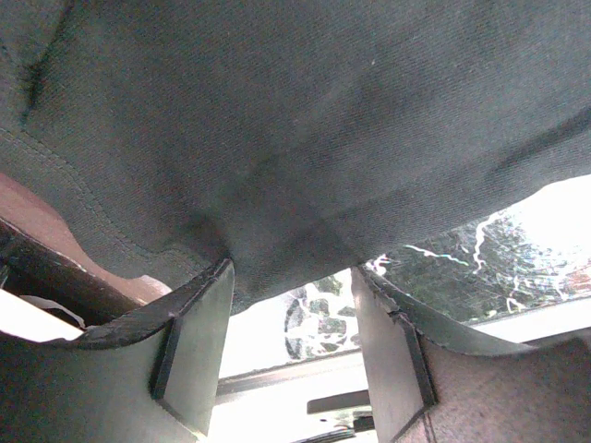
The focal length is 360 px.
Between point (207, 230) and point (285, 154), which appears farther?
point (207, 230)

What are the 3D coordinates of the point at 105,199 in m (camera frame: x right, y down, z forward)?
(-0.071, -0.009, 0.133)

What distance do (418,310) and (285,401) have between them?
197mm

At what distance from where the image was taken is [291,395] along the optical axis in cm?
25.0

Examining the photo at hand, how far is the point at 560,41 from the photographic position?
0.280 feet

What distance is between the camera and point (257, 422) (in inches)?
11.50

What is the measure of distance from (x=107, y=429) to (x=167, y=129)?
0.082m

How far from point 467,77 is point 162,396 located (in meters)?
0.104

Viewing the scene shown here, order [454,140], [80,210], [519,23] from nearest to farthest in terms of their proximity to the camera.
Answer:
[519,23] → [454,140] → [80,210]

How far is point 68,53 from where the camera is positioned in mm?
96

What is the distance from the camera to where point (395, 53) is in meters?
0.090

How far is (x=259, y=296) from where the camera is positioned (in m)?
0.160

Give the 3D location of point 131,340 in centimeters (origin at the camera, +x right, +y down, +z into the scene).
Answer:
(-3.1, 2.2, 6.7)

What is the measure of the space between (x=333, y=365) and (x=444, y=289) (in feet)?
0.297

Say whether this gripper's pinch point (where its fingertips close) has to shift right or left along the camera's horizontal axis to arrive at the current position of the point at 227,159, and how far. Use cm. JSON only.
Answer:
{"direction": "left", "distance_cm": 2.0}

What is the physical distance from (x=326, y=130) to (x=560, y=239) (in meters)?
0.097

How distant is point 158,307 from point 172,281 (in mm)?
70

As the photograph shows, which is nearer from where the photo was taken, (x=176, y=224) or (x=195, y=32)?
(x=195, y=32)

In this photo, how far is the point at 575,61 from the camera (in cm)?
8.8

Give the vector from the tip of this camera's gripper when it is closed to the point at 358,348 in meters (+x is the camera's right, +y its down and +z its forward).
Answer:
(0.036, 0.048, 0.048)

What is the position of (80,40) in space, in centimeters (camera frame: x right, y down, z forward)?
(-5.7, -4.8, 9.3)

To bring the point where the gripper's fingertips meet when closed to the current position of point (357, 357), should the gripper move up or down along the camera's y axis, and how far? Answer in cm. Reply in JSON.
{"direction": "down", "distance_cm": 5.6}

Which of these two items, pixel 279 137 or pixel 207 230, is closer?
pixel 279 137

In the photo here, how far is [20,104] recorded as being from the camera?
107 millimetres

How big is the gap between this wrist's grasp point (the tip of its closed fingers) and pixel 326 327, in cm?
5.1

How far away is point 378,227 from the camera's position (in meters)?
0.128

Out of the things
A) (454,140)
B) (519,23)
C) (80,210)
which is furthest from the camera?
(80,210)
